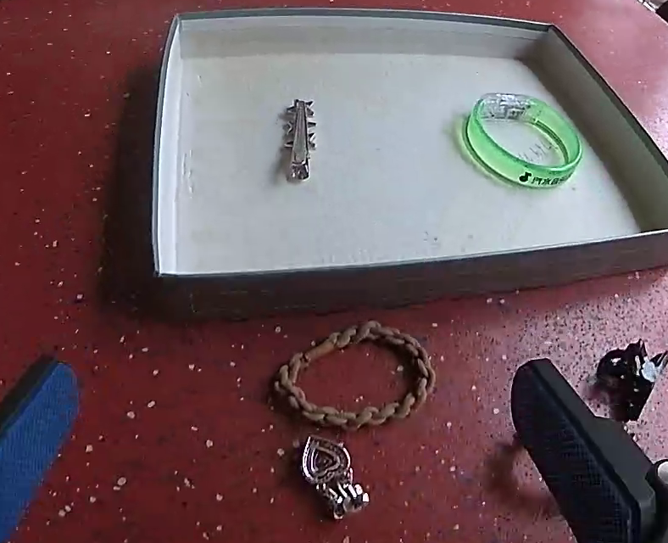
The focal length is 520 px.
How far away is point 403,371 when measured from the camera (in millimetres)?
218

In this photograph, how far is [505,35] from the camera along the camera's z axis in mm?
359

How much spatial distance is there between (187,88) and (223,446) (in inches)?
8.82

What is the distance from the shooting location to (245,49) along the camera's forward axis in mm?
331

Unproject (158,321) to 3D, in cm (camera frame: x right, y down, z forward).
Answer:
(-7.5, 2.3, 21.8)

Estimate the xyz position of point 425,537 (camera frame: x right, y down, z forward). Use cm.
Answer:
(3.6, 10.1, 17.8)

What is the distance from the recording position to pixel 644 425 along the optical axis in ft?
0.69

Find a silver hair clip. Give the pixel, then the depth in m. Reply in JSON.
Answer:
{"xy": [299, 142], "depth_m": 0.277}

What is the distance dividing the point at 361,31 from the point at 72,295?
25.7 centimetres

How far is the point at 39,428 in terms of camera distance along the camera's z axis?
88mm

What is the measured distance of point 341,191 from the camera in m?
0.27

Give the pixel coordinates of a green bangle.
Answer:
(522, 139)

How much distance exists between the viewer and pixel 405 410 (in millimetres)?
202

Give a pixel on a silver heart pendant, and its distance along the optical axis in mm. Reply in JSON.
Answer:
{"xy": [331, 475], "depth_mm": 184}

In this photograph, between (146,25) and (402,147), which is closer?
(402,147)

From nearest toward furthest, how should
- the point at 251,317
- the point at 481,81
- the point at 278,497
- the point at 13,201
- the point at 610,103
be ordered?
1. the point at 278,497
2. the point at 251,317
3. the point at 13,201
4. the point at 610,103
5. the point at 481,81

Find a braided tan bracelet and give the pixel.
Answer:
(354,385)

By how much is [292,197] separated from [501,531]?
18.5 centimetres

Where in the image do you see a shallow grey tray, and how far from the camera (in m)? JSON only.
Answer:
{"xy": [423, 277], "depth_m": 0.216}

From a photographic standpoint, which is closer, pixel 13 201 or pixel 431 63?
pixel 13 201

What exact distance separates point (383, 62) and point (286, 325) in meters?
0.22

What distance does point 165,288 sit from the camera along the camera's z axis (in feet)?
0.63
